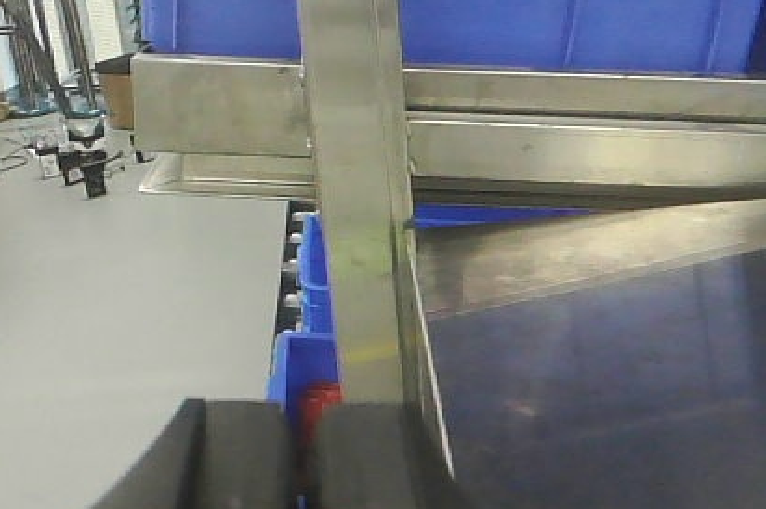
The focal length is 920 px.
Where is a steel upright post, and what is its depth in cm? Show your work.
Position in the image: (350, 121)
Endpoints: (312, 127), (406, 118)
Size in the image = sqrt((406 - 312)^2 + (127 - 118)^2) = 94 px
Physical size ≈ 6.2 cm
Distance = focal length * physical size / size in the image = 920 * 6.2 / 94 = 60.7 cm
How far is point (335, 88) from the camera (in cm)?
59.6
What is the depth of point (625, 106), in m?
0.647
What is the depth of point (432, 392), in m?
0.427
